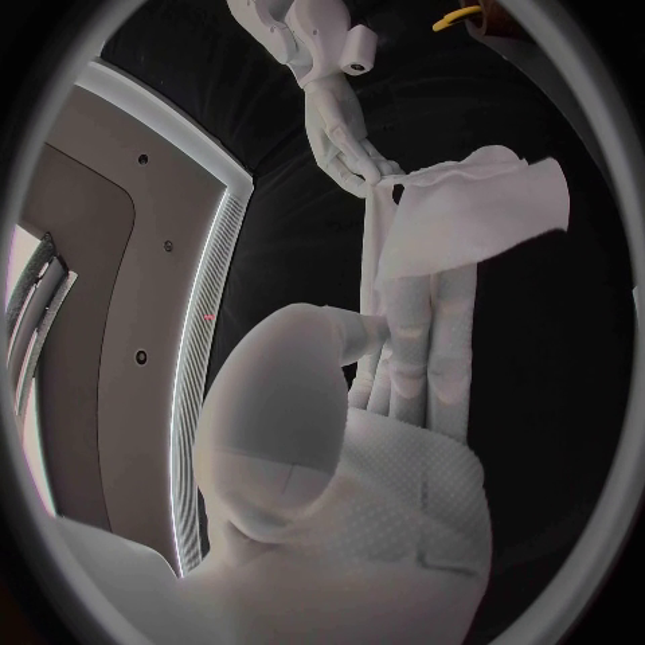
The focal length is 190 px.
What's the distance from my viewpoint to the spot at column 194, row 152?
roughly 92.0 cm
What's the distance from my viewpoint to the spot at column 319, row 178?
roughly 85.2 cm
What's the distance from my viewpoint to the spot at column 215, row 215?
roughly 115.6 cm
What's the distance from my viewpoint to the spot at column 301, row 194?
roughly 91.0 cm
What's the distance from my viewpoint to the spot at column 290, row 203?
roughly 95.2 cm
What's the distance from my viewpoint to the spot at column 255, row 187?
roughly 136.6 cm
